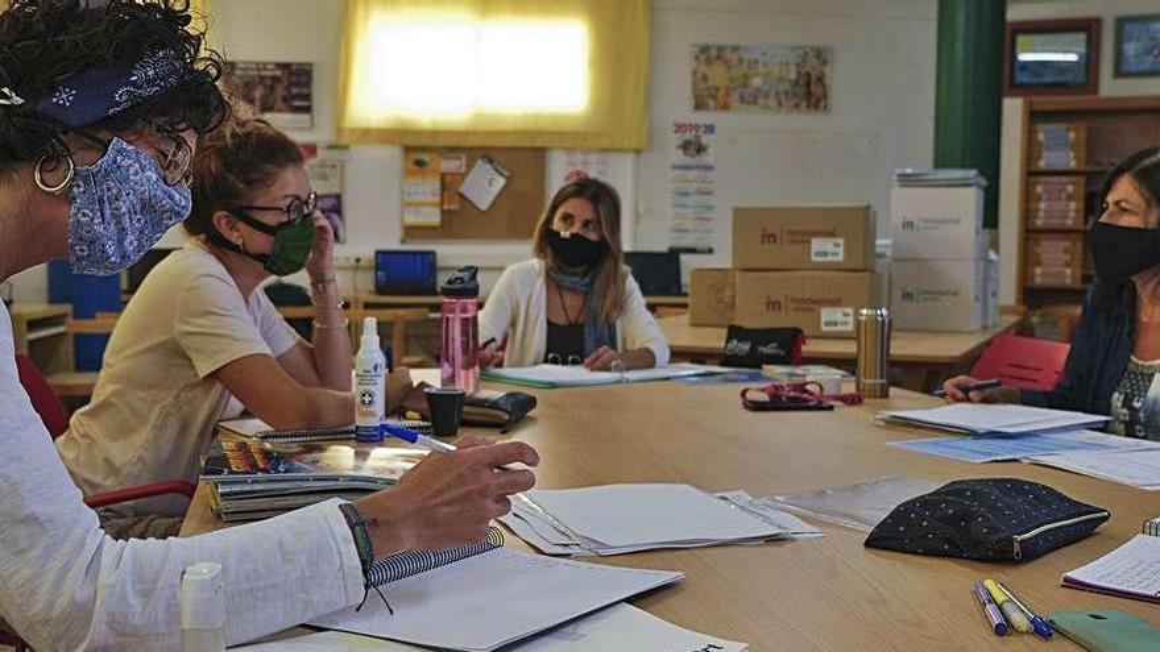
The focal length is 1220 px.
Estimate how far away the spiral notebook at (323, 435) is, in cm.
206.8
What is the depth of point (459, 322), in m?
2.57
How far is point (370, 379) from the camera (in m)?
2.04
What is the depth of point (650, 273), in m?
6.80
